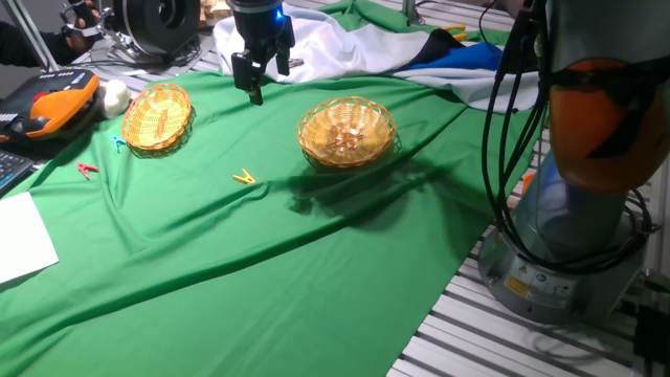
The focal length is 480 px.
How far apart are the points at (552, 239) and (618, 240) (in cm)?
8.5
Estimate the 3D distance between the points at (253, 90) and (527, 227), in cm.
46.7
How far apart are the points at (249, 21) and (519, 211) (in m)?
0.483
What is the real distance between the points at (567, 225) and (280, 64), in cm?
53.0
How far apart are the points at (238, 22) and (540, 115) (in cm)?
45.0
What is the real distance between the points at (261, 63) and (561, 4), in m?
0.443
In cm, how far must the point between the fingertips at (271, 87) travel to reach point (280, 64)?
4.7
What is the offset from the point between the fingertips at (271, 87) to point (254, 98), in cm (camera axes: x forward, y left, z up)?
-4.7, 2.1, -2.9
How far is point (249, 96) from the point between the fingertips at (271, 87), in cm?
5.9
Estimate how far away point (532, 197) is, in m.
0.688
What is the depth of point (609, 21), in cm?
44.9
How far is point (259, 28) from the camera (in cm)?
71.4
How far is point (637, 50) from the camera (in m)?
0.448
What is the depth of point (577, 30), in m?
0.470
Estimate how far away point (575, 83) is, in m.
0.484
